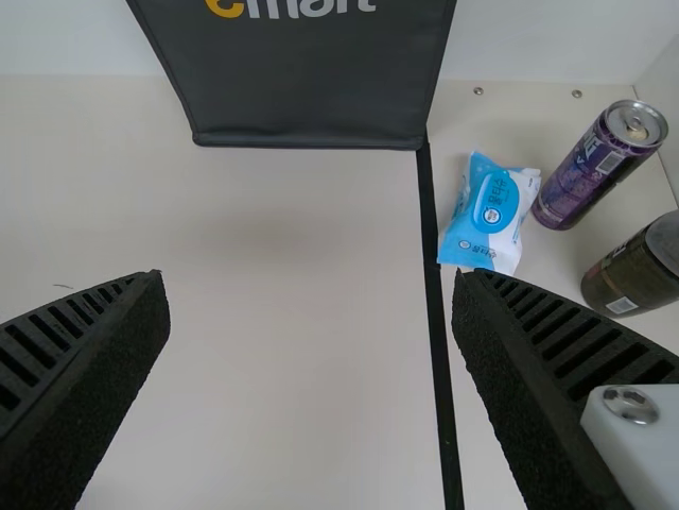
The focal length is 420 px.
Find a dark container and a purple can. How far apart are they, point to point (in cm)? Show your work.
Dark container: pixel (634, 274), depth ≈ 38.2 cm
Purple can: pixel (591, 170), depth ≈ 41.1 cm
Difference in the image plane ≈ 10.5 cm
Depth difference = 41.1 - 38.2 = 2.9 cm
Straight-line distance = sqrt(difference in the image plane^2 + depth difference^2) = sqrt(10.5^2 + 2.9^2) = 10.9 cm
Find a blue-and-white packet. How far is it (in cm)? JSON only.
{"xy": [490, 217], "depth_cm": 44.3}
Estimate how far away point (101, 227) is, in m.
0.49
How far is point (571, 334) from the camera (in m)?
0.08
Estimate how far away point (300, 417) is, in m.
0.41
